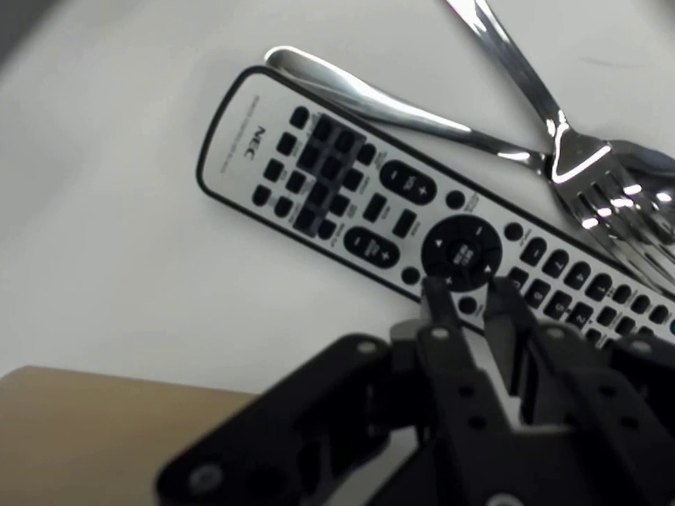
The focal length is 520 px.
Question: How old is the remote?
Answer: Can't tell from a photo.

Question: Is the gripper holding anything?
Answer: The gripper is over the remote control, but it's not clear whether it is holding or touching it.

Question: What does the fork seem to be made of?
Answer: The fork seems to be made of shiny metal.

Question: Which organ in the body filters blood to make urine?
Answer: The kidney.

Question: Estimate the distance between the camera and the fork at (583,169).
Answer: 7.8 in.

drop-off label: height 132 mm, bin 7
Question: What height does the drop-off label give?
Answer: The drop-off label gives a height of 132 mm.

